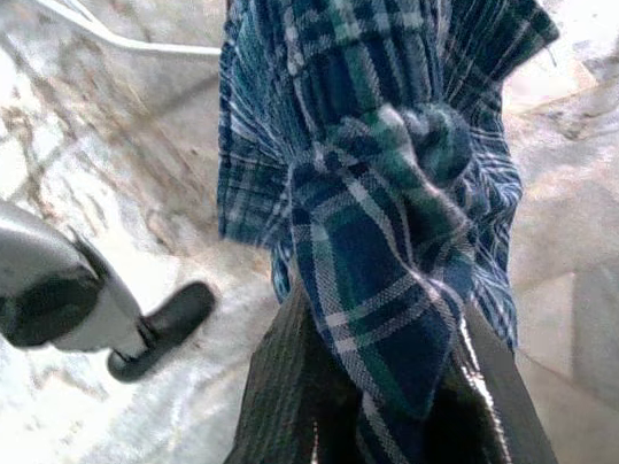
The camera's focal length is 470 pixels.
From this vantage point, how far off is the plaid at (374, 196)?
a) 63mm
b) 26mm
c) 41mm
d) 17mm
a
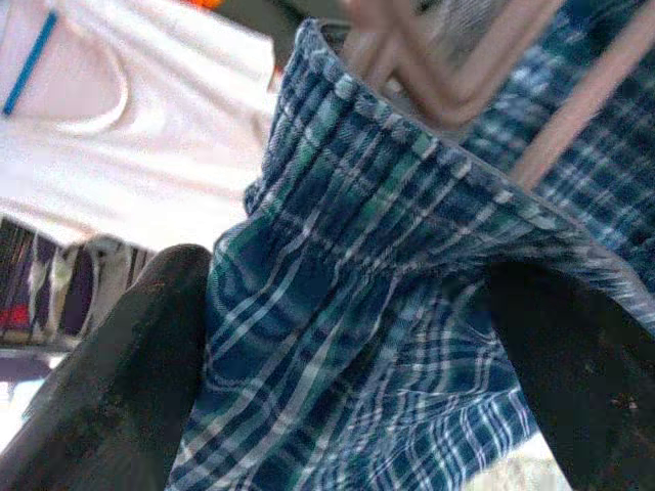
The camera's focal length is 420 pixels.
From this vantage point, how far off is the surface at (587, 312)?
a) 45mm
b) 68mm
b
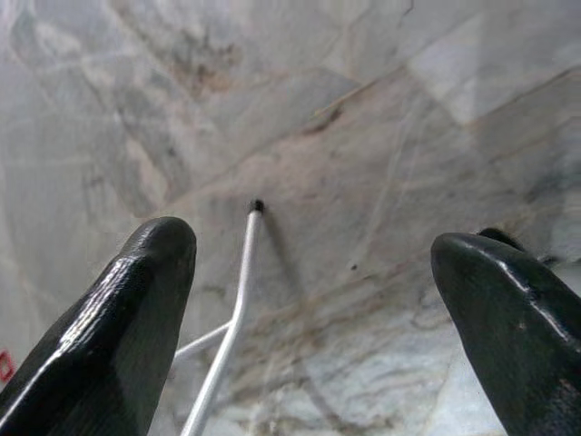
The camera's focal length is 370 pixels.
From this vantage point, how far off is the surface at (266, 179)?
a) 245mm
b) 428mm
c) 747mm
c
